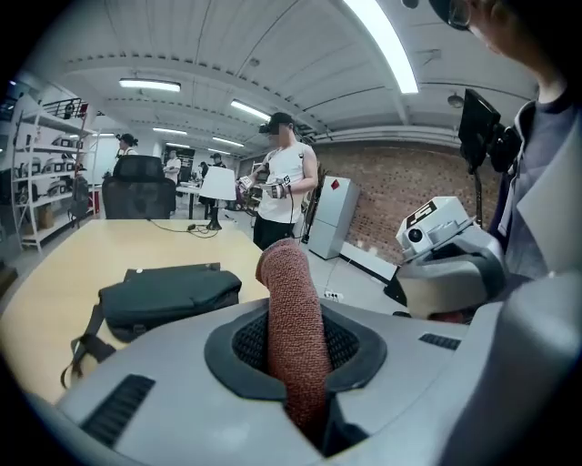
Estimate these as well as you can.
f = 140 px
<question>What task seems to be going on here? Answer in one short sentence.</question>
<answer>The gripper seems to be picking up or moving a rolled reddish-brown cloth-like item.</answer>
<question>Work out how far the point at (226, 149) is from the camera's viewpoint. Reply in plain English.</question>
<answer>493 centimeters, roughly.</answer>
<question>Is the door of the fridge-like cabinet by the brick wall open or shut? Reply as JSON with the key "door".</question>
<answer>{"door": "shut"}</answer>
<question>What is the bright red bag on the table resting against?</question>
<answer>The bag is dark, not bright red.</answer>
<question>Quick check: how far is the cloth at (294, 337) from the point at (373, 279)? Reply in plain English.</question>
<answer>Looks like 267 centimeters.</answer>
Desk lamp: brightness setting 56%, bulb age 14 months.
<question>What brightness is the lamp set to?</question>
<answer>56%</answer>
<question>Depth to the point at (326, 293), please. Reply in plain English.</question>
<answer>It's about 163 centimeters away.</answer>
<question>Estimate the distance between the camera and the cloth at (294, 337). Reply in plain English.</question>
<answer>Depth: 6 centimeters.</answer>
